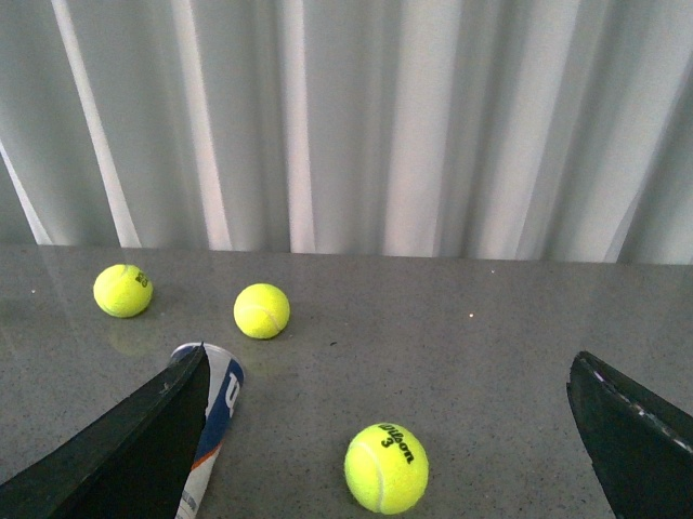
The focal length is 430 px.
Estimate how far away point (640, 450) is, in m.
0.077
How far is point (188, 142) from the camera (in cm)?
66.2
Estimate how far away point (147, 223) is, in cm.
72.4
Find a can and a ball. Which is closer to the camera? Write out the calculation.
Can: pixel (218, 406), depth ≈ 39.6 cm
Ball: pixel (386, 467), depth ≈ 32.5 cm
Compare the depths: 32.5 < 39.6
Closer to the camera: ball
